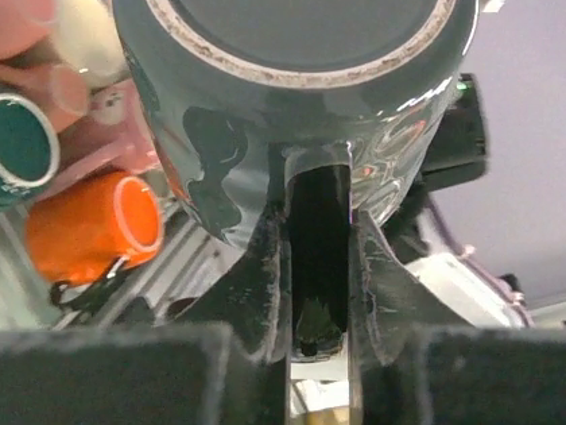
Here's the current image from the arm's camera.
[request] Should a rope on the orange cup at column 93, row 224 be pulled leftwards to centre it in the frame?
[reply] no
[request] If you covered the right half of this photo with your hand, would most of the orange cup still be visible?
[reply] yes
